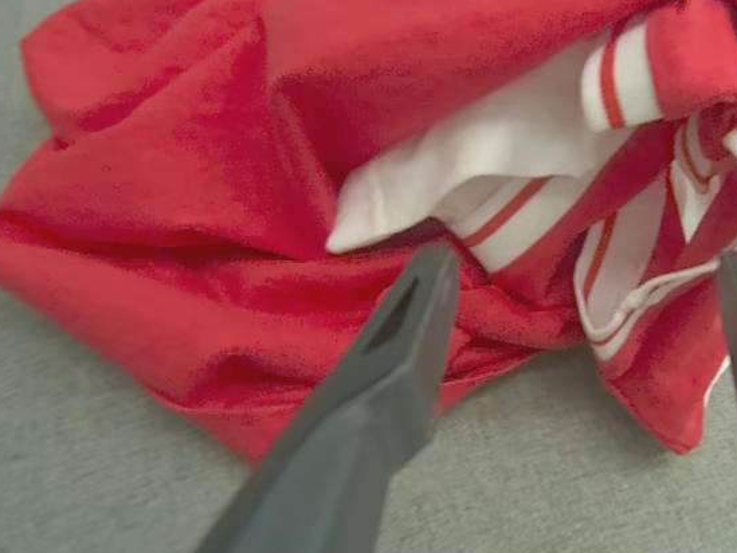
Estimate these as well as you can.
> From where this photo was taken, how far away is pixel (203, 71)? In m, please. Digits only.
0.204
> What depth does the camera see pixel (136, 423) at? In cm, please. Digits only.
18.2
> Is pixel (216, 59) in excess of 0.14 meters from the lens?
Yes.
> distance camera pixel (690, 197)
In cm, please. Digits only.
14.1
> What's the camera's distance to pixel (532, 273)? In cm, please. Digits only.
17.7
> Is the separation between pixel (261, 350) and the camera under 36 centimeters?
Yes.
